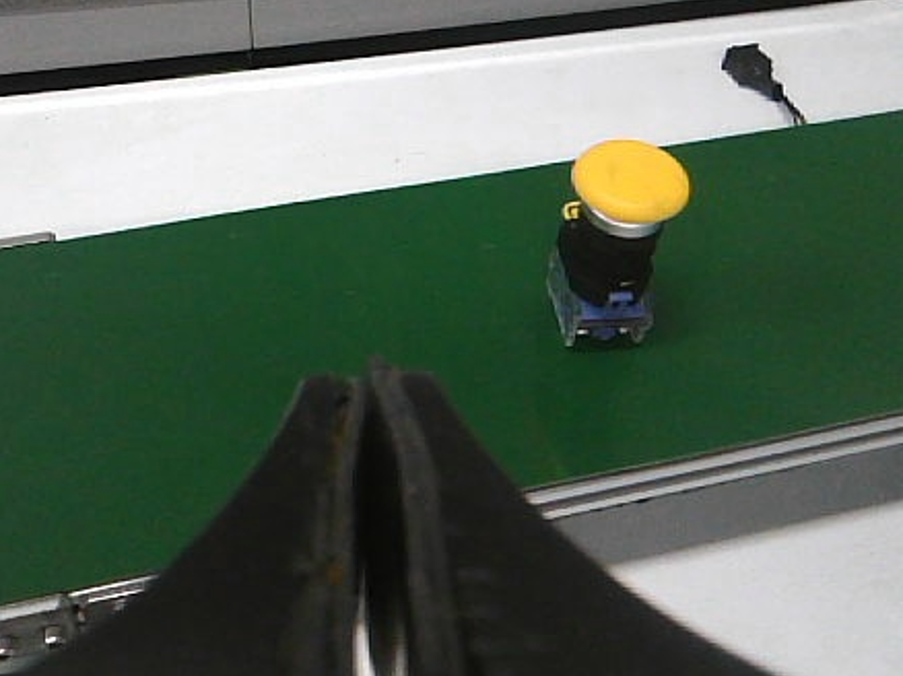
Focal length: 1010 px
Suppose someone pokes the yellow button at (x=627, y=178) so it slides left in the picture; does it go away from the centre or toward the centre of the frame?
Toward the centre.
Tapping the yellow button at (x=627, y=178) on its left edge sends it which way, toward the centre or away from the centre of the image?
Away from the centre.
